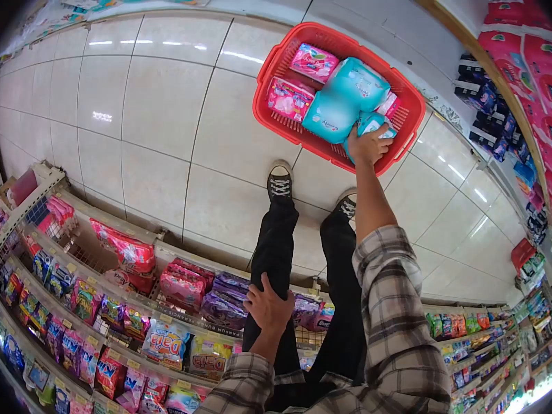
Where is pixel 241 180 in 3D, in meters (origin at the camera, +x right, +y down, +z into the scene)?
(-0.135, -0.103, 0.827)

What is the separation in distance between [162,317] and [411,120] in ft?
3.474

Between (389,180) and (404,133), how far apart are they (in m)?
0.315

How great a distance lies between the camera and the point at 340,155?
55.1 centimetres

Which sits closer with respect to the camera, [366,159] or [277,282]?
[366,159]

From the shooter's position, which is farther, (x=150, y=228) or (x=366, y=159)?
(x=150, y=228)

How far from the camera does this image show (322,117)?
1.542 feet

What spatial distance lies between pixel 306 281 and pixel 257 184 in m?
0.621

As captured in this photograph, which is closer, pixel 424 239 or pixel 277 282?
pixel 277 282

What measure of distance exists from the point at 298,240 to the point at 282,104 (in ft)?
2.129

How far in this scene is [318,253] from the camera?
1.008 meters

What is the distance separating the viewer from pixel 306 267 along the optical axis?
3.510 feet

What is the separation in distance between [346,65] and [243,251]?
895mm

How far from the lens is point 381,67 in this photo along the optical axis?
0.368 m

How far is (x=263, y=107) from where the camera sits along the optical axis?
47.0cm

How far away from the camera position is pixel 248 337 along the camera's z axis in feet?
1.462

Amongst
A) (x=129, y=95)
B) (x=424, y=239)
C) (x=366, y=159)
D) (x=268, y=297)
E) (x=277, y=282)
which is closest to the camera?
(x=366, y=159)

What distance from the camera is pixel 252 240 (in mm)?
976

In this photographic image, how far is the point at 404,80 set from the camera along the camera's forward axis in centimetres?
36.6

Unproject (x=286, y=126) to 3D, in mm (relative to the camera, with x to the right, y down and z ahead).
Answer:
(26, -204, 513)

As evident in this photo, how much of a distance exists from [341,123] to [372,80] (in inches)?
5.47

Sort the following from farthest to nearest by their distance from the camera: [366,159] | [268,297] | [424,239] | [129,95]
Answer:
[424,239] > [129,95] > [268,297] > [366,159]

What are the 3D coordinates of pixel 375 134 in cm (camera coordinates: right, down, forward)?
(24.4, -18.0, 46.3)
